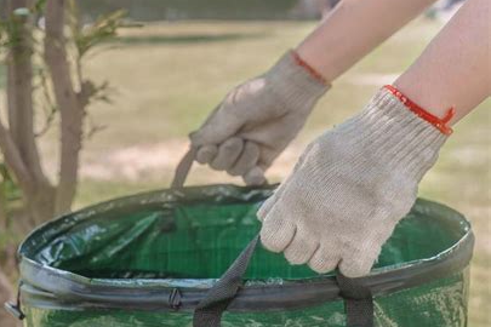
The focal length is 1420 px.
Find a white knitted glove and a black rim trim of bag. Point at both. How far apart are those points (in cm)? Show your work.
White knitted glove: pixel (352, 189), depth ≈ 126.3 cm
Black rim trim of bag: pixel (189, 294), depth ≈ 128.0 cm
Offset across the image ≈ 17.3 cm
Depth offset = 128.0 − 126.3 = 1.7 cm
Straight-line distance = √(offset across the image² + depth offset²) = √(17.3² + 1.7²) = 17.4 cm
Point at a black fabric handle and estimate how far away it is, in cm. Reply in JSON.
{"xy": [235, 281], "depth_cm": 126.5}
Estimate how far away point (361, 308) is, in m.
1.288
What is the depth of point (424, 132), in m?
1.288
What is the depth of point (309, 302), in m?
1.273
